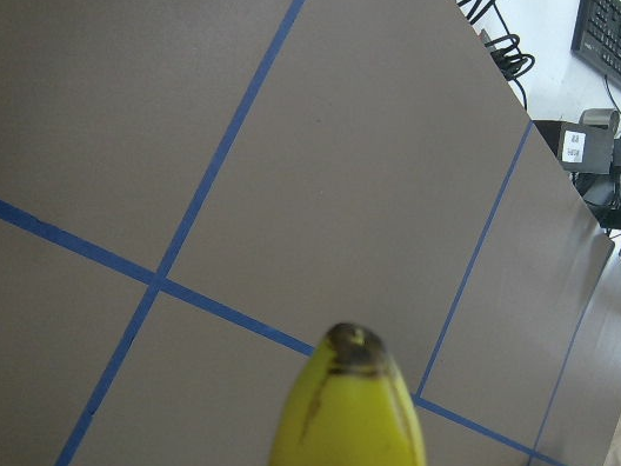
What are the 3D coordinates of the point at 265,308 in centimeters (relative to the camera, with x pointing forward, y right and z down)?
(48.2, -4.0, 6.7)

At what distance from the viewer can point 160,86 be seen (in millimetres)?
380

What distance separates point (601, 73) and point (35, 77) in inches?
43.69

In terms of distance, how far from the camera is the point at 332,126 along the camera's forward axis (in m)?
0.498

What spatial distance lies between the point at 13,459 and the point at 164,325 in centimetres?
13.0

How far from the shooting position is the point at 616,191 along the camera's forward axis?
3.760 feet

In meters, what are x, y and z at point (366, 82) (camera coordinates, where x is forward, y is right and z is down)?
(0.517, 0.053, -0.143)

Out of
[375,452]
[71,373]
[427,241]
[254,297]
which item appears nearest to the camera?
[375,452]

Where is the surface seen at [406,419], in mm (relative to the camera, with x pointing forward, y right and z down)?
(143, 25, 48)

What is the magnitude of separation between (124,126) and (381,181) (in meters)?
0.275

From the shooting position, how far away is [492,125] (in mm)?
676

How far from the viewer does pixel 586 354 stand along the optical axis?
102.7cm

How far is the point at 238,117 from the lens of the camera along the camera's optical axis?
1.405 ft

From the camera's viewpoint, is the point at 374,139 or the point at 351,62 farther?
the point at 374,139

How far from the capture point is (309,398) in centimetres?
14.0

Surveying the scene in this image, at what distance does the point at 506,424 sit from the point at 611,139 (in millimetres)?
561

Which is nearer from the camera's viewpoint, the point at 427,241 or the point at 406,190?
the point at 406,190

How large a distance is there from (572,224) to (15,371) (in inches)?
32.22

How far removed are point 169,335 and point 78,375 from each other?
0.072 metres

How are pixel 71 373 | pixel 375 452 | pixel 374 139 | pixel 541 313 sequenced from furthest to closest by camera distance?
pixel 541 313 → pixel 374 139 → pixel 71 373 → pixel 375 452

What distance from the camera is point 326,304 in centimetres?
53.3

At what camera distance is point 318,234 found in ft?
1.673

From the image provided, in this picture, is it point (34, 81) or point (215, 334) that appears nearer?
point (34, 81)
